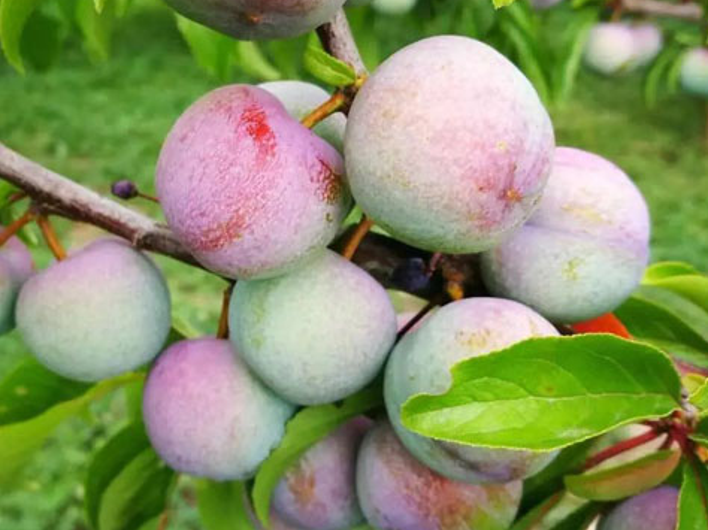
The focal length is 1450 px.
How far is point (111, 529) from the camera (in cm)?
44.2
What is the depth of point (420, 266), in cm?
35.4
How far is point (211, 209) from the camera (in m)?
0.314
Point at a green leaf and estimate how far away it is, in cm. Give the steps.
Location: (547, 394)
Edge pixels: (404, 415), (675, 373)
Span in the image = sqrt((675 - 404)**2 + (415 - 373)**2) = 274 px
Actual span ~ 5.7 cm
Depth = focal length * actual span / span in the image = 1450 * 5.7 / 274 = 30.2 cm
